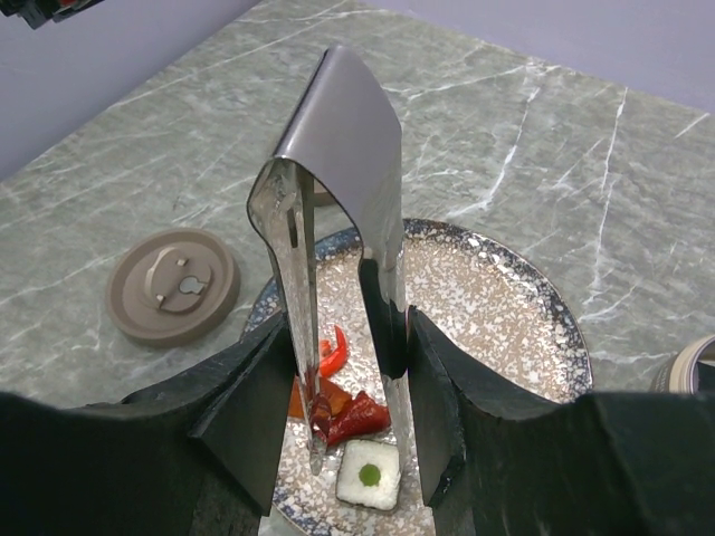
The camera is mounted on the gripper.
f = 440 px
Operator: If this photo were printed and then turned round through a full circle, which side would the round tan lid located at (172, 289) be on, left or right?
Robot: Left
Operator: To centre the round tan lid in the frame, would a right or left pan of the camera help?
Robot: Left
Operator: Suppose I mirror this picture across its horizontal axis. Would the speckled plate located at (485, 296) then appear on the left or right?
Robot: Right
